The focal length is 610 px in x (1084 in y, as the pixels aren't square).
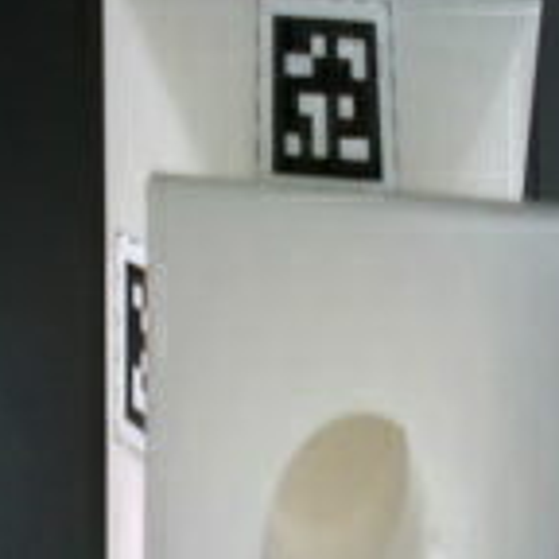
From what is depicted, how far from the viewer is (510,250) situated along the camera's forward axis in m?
0.076

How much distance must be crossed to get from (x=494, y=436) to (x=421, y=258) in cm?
1.7

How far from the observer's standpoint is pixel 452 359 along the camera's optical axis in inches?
3.06

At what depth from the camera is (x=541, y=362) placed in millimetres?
79

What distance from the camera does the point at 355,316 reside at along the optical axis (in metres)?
0.076

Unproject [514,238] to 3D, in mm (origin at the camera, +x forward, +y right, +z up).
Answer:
(76, 28, 3)

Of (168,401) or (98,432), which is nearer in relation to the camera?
(168,401)

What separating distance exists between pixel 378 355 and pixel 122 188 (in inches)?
2.94

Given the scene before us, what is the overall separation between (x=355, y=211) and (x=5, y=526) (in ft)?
0.359

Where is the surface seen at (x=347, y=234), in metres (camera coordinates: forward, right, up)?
(0.075, 0.008, 0.003)

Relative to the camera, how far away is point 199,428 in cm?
7.6

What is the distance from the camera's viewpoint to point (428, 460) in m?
0.080

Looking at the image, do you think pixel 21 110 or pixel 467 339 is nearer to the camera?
pixel 467 339

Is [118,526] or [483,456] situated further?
[118,526]

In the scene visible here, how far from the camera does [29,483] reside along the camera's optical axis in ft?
0.469

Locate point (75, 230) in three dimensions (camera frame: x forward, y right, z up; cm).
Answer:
(13.6, -4.6, 0.6)

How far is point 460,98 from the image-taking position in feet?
0.445

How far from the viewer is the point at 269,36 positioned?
0.119 m

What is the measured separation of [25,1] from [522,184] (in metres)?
0.111
